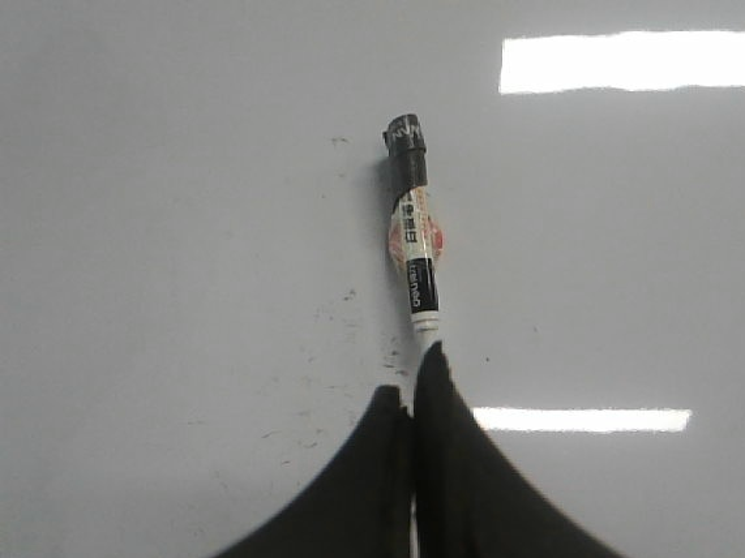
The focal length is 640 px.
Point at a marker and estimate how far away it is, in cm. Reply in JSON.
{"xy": [415, 240], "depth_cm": 33.1}
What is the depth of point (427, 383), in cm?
11.5
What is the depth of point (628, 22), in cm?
39.0
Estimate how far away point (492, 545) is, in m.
0.069
